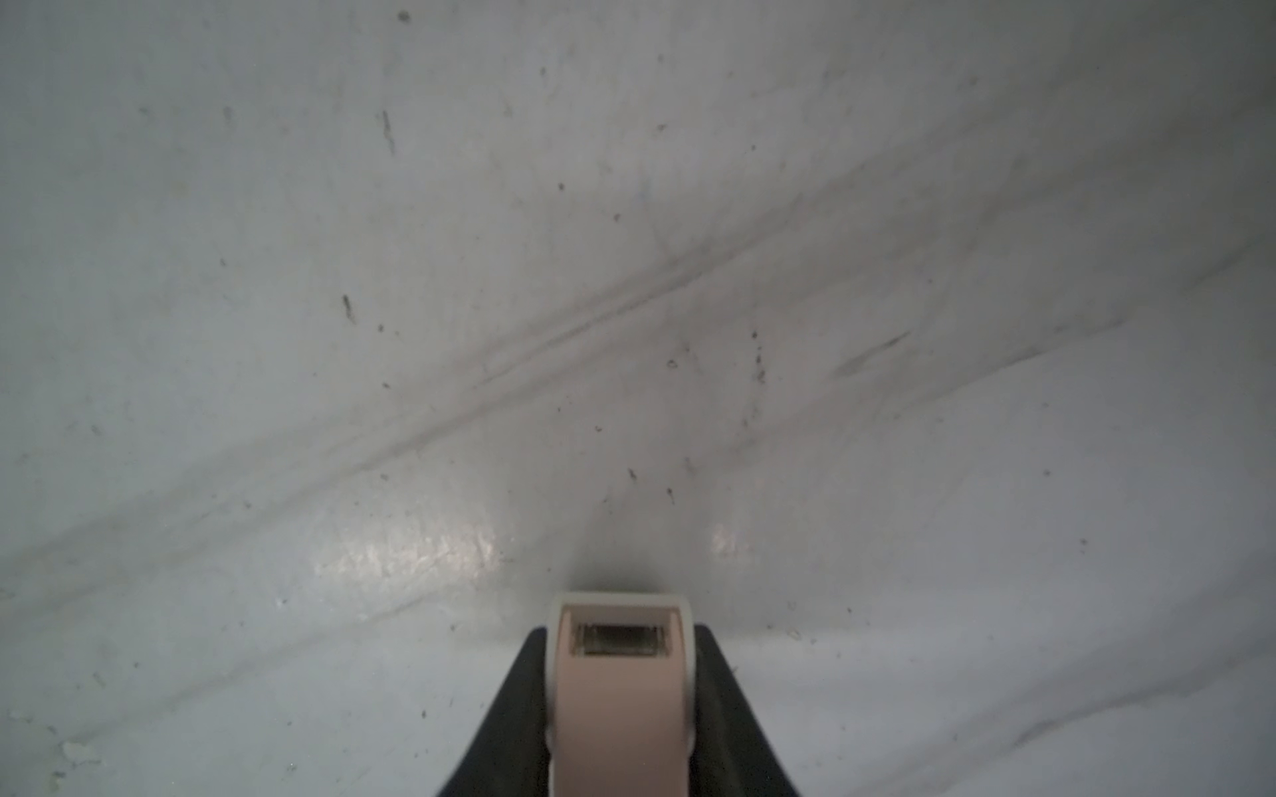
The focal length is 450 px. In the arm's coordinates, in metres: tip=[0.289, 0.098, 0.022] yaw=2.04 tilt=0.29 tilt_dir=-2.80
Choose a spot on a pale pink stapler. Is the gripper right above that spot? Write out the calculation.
Pale pink stapler: pixel (623, 695)
Going straight down, the gripper lands at: (622, 652)
Gap right in the picture ≈ -0.001 m
Gap up in the picture ≈ 0.005 m (measured parallel to the ground, though from here the point appears below the landing spot)
Picture right, in the arm's axes = (cos(yaw), sin(yaw)) = (cos(2.04), sin(2.04)) = (-0.452, 0.892)
Picture up, in the arm's axes = (-sin(yaw), cos(yaw)) = (-0.892, -0.452)
Move = gap right × picture right + gap up × picture up = -0.001 × (-0.452, 0.892) + 0.005 × (-0.892, -0.452) = (-0.004, -0.003) m
Target = tip + move = (0.289, 0.098) + (-0.004, -0.003) = (0.285, 0.095) m
Length of the move = √((-0.004)² + (-0.003)²) = 0.005 m
Lined up (within 0.02 m)? 0.005 < 0.02, so yes
